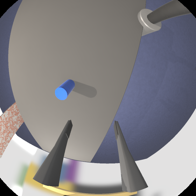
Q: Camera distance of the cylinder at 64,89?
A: about 0.187 m
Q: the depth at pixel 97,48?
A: about 0.200 m
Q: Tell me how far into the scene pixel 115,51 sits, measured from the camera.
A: about 0.202 m
